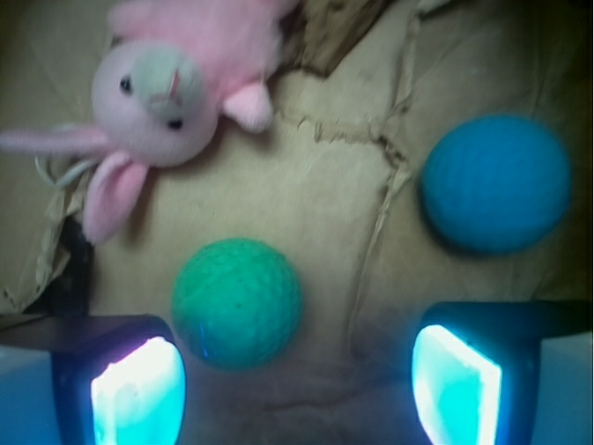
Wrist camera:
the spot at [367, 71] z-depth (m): 0.108
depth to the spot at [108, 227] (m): 0.097
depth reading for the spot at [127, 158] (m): 0.099
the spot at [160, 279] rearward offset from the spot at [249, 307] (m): 0.032
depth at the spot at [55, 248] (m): 0.094
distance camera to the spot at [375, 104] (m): 0.109
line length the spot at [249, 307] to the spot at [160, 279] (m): 0.050
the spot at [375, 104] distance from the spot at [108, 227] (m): 0.101
